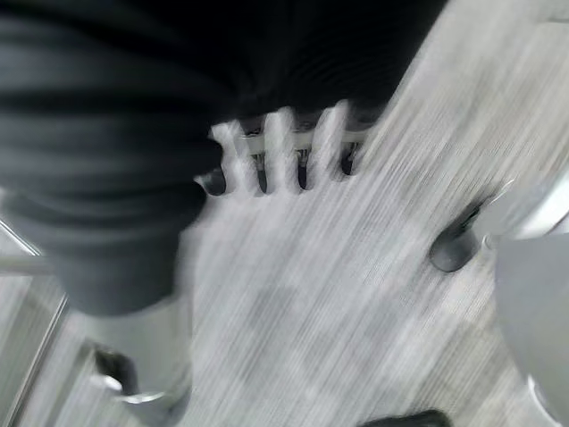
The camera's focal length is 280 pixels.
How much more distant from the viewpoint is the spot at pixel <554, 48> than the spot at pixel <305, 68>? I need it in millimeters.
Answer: That's about 517 mm.
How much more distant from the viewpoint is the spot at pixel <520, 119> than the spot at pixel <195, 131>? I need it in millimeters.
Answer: That's about 516 mm.
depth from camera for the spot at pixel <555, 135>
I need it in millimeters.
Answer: About 567 mm from the camera.
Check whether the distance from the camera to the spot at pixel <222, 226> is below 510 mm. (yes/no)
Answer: no
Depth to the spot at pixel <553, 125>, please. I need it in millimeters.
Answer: About 570 mm from the camera.
